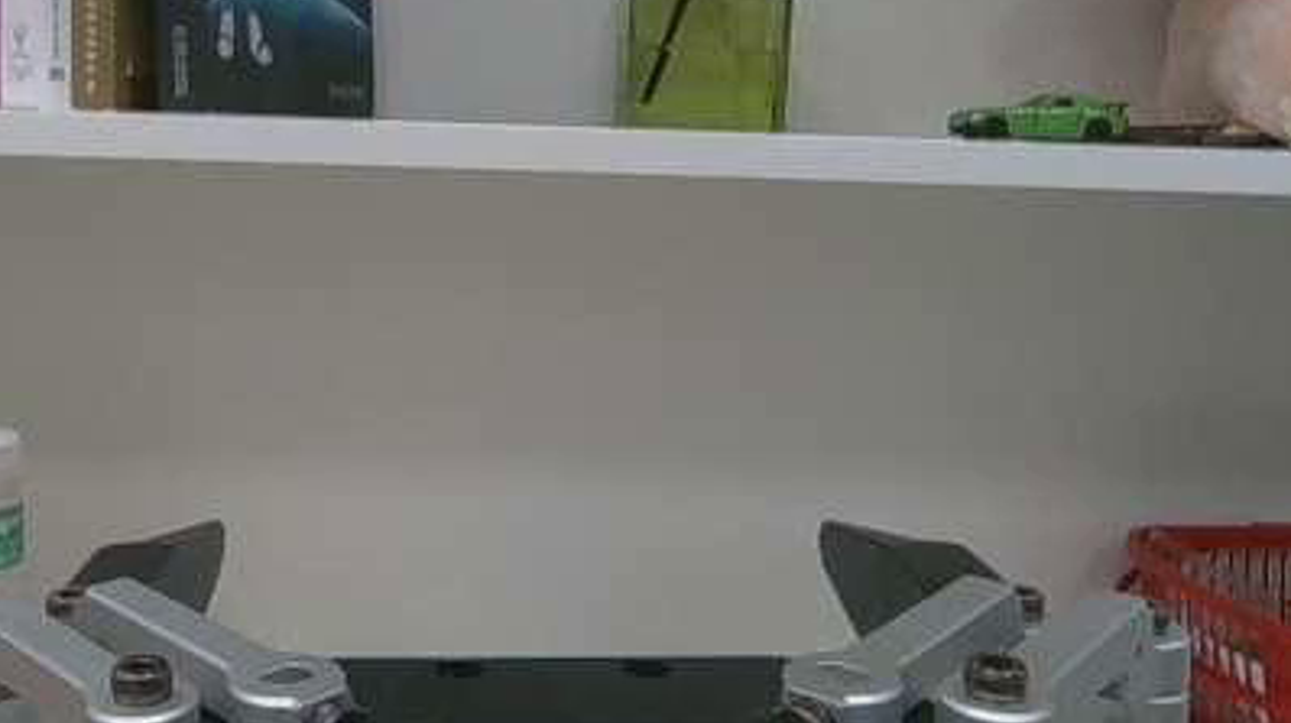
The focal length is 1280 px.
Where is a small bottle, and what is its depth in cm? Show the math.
Location: (702, 27)
Endpoints: (623, 19), (788, 29)
Span in the image = √((788 - 623)² + (29 - 19)²) = 165 px
Physical span ≈ 9.2 cm
Depth = focal length · physical span / span in the image = 1280 · 9.2 / 165 = 71.4 cm
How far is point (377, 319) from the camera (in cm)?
75.4
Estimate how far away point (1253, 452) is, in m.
0.78
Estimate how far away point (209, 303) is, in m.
0.75
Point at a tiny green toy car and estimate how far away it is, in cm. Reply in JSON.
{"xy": [1062, 115], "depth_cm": 61.4}
